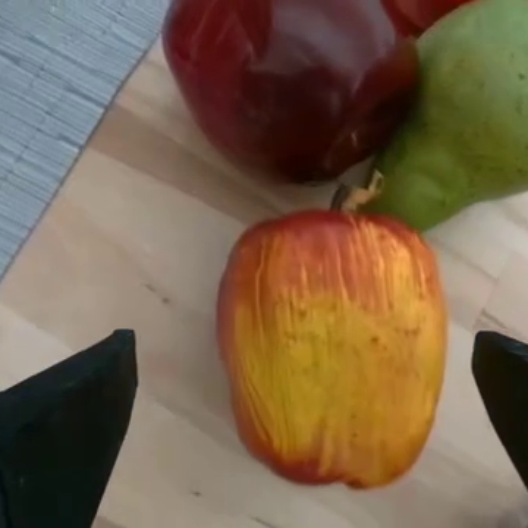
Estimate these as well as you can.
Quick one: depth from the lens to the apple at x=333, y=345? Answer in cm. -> About 13.0cm
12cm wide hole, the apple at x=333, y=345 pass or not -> Yep
